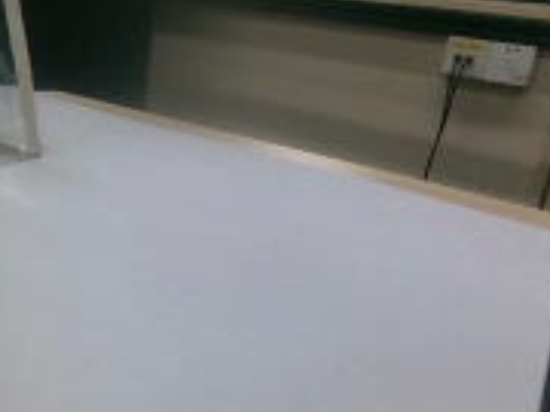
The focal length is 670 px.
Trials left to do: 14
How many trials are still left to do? 14 trials
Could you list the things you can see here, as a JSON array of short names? ["white tabletop", "wall socket", "yellow label", "black cables", "pale frame", "wall"]
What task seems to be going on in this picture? No clear task; the surface is empty
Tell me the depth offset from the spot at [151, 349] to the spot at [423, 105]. 1.06 m.
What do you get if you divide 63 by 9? Dividing 63 by 9 gives 7.
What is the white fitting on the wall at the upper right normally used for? It is used for plugging in cables for things like power or data.
